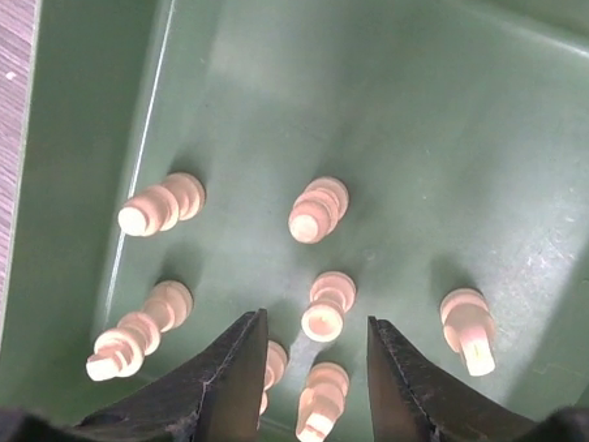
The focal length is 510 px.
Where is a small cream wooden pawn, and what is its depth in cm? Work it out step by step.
Position in the image: (170, 202)
Edge pixels: (151, 186), (171, 226)
Size in pixels = sqrt((171 - 151)^2 + (226 - 186)^2) = 45 px
Physical size ≈ 1.4 cm
Depth = focal length * physical size / size in pixels = 510 * 1.4 / 45 = 15.9 cm
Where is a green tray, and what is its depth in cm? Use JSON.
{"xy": [523, 117], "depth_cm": 16.3}
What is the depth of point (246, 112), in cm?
17.5
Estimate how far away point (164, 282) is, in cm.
20.0
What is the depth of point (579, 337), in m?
0.185
